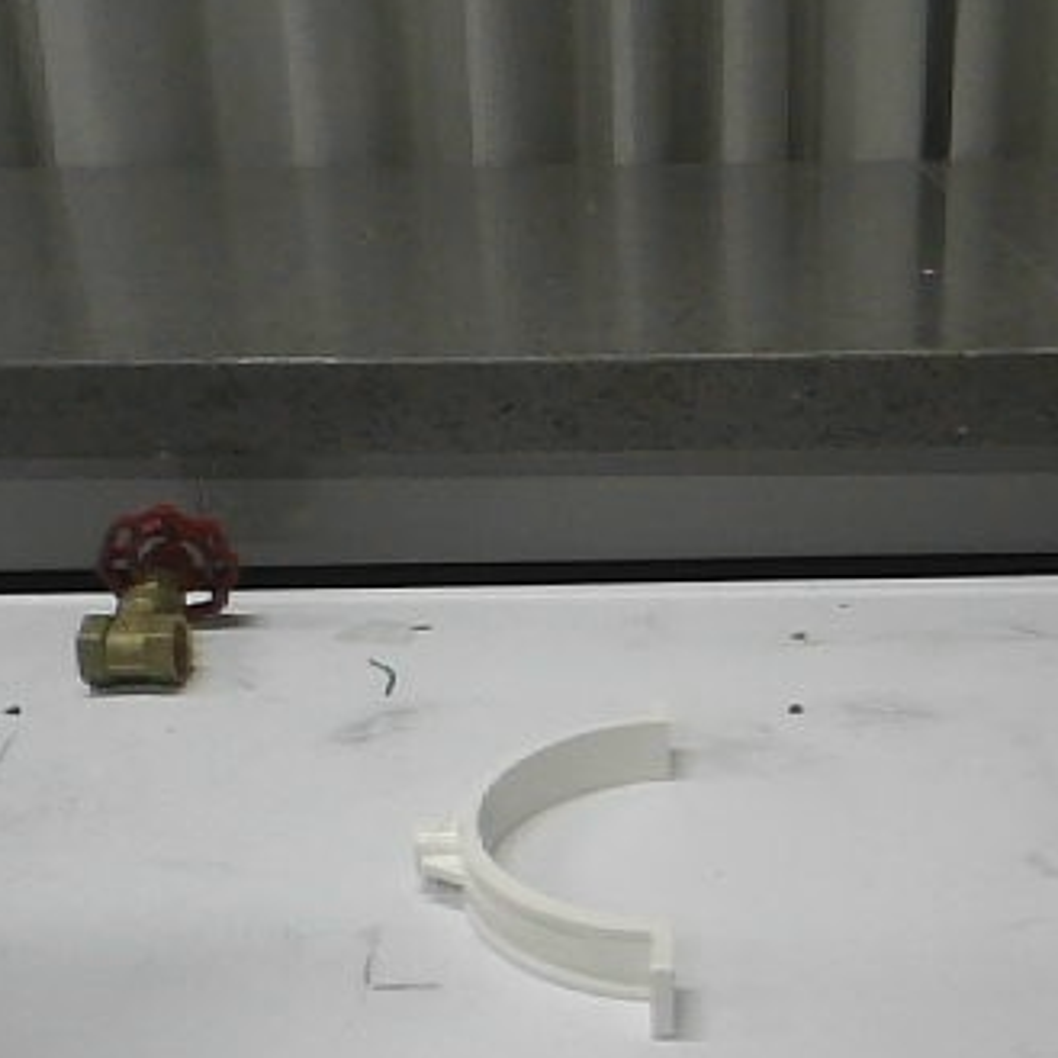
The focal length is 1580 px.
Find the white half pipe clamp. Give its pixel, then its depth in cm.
(567, 947), 39.9 cm
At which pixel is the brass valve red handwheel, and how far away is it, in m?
(155, 557), 0.602 m
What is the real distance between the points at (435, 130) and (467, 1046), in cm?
106.6
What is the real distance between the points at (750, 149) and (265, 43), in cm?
39.6
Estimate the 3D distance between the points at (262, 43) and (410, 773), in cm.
94.8
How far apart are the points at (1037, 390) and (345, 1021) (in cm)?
37.4
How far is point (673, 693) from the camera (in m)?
0.567
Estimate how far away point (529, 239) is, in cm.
124.1
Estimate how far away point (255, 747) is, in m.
0.528
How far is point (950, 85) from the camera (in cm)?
121.9
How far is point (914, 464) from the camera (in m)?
0.649
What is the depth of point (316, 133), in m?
1.206
